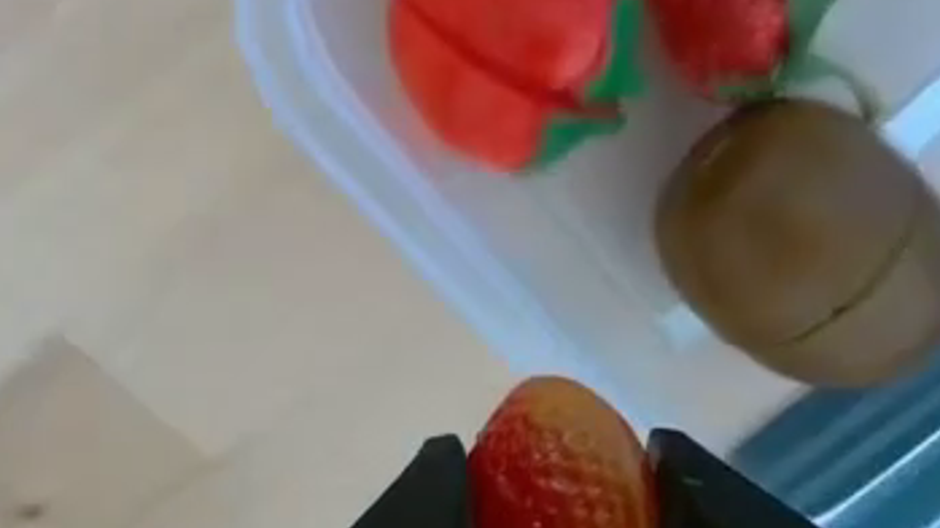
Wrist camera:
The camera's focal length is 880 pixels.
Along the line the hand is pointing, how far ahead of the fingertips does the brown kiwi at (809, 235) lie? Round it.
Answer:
Around 7 cm
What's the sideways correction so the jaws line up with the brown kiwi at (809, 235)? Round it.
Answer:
6 cm to the right
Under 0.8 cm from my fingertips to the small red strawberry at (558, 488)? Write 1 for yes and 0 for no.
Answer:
0
